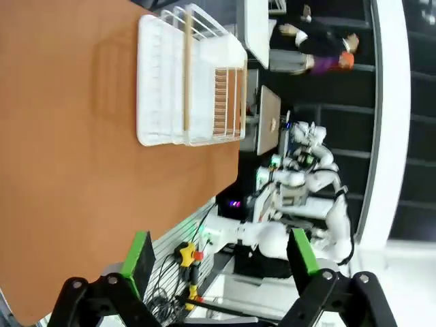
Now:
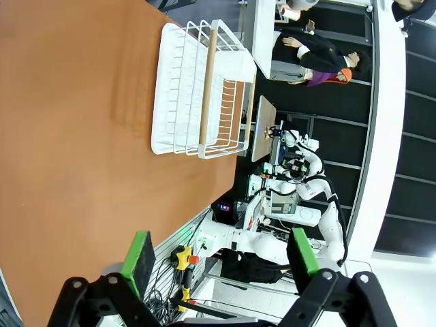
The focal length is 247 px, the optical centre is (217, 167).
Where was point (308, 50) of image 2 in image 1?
[305, 35]
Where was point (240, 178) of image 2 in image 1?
[247, 173]
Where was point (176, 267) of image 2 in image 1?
[181, 264]
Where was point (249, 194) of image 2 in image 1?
[257, 188]
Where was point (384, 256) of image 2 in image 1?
[399, 245]
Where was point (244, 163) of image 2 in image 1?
[252, 158]
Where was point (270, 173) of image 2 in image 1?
[277, 166]
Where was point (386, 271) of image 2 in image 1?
[402, 261]
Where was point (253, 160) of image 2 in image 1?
[259, 153]
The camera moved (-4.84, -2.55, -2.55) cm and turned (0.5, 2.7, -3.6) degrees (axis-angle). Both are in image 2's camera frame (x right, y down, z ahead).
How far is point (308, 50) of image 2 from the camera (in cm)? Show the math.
Same point in image 1: (305, 35)
Lens distortion: too large to triangulate
Depth by eye ≈ 188.9 cm
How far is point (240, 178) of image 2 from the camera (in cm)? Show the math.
Same point in image 1: (247, 173)
Lens distortion: small
Corrected for the turn = (247, 173) rotated by (-0.5, -2.7, 3.6) degrees = (235, 177)
Parallax in x = 235 − 240 = -5 px, too small to triangulate
Depth by eye ≈ 225.3 cm
